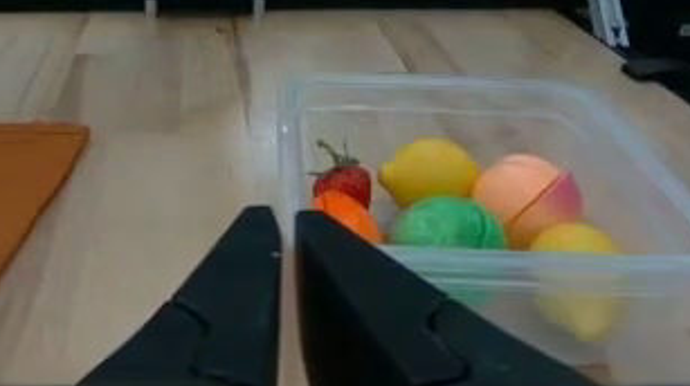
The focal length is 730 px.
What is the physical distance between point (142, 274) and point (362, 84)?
156mm

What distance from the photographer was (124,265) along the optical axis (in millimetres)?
362

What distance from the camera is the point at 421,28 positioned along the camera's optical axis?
2.324 ft

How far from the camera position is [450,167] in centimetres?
39.3

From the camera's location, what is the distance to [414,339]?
0.230ft

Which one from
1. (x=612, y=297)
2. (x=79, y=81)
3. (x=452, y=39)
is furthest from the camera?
(x=452, y=39)

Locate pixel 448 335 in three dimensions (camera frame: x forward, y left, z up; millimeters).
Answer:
(71, -9, -13)

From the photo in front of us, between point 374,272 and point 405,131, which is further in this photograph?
point 405,131

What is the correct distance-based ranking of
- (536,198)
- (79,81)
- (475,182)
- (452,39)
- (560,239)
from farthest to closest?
(452,39), (79,81), (475,182), (536,198), (560,239)

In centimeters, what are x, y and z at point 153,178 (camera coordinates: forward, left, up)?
(43.6, 11.7, 0.9)

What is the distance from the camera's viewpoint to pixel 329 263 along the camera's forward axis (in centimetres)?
8.8

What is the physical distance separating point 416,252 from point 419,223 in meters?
0.071

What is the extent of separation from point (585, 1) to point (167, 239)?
556mm

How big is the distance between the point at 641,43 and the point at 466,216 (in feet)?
1.733

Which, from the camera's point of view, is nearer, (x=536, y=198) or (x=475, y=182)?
(x=536, y=198)

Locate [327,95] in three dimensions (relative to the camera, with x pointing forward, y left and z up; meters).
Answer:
(0.400, 0.011, 0.054)

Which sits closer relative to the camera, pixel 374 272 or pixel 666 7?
pixel 374 272

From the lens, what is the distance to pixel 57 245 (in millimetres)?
370

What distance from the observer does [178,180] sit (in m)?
0.436

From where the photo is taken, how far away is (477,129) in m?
0.418

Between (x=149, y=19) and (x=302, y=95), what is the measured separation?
35.4 centimetres

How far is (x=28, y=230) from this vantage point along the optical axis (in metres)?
0.376

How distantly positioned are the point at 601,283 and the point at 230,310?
0.225m
